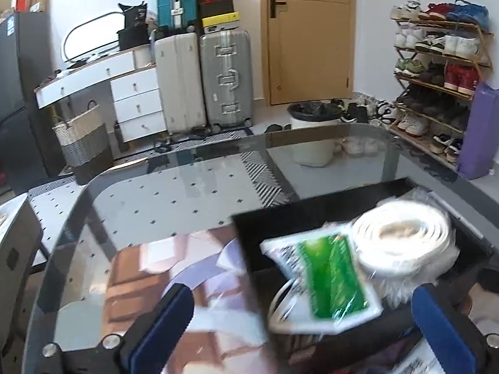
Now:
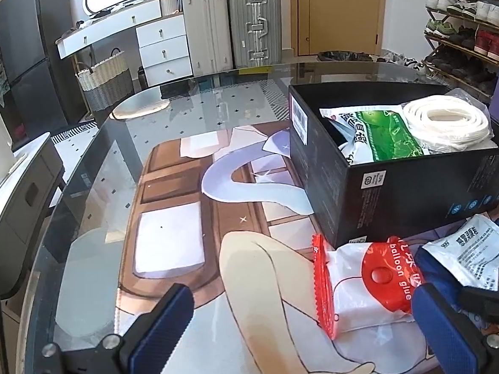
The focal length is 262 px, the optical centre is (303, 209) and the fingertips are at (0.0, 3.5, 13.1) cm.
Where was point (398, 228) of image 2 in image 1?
[345, 360]
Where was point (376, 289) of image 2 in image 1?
out of view
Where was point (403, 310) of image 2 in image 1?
out of view
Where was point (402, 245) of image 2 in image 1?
out of view
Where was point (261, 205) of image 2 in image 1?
[215, 335]
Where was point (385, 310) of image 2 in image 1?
out of view
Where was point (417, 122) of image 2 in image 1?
[367, 244]
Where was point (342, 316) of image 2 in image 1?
out of view
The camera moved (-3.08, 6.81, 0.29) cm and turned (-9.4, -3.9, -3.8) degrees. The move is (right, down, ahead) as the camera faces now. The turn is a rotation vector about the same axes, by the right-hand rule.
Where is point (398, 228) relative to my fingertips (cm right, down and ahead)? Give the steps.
In image 1: (345, 360)
Lens distortion: too large to triangulate
Depth by eye ≈ 16.4 cm
Right of the camera ≈ 6.2 cm
Down from the camera ≈ 1.2 cm
Offset = (right, down, depth) - fingertips = (6.2, 1.2, 16.4) - (0.0, 3.5, 13.1) = (6.2, -2.3, 3.3) cm
Would closing now pinch that exact spot? no
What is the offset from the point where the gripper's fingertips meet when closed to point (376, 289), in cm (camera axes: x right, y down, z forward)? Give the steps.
In image 1: out of view, so can't triangulate
Depth by eye ≈ 12.9 cm
Right of the camera ≈ 3.8 cm
Down from the camera ≈ 4.2 cm
Offset = (right, down, depth) - fingertips = (3.8, 4.2, 12.9) - (0.0, 3.5, 13.1) = (3.8, 0.7, -0.2) cm
Would closing now pinch that exact spot? maybe
